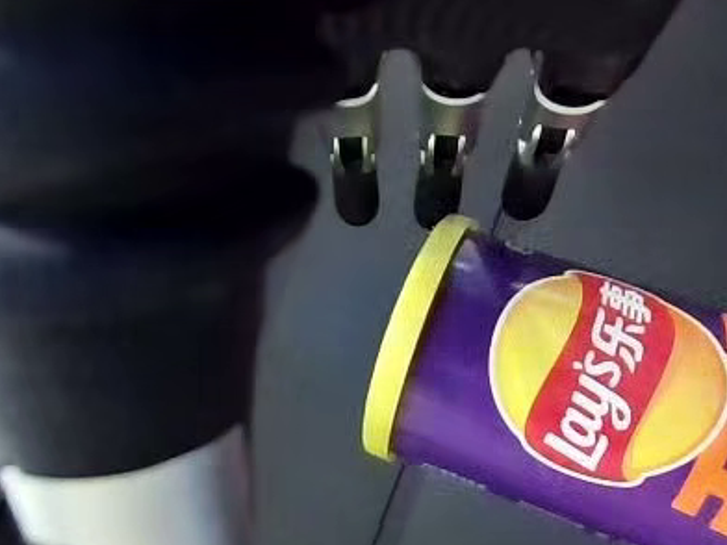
Query: farther from camera: the point at (477, 377) or the point at (416, 23)? Answer in JSON.
Result: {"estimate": "point at (477, 377)"}
Query: Can you estimate how far the point at (416, 23) is from the point at (245, 464) (cm)? A rough figure will do. Answer in JSON.
Result: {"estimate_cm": 6}
Query: Find the distance between the point at (76, 501) and the camera. In cm, please. A rough figure will do. Answer in JSON.
Result: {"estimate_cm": 6}
Query: Tell which is farther away: the point at (82, 251) or the point at (651, 0). Answer in JSON.
Result: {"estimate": "point at (651, 0)"}
Query: checking depth order, the point at (69, 13) or the point at (245, 464) nearer the camera? Answer in JSON.
Result: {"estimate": "point at (69, 13)"}
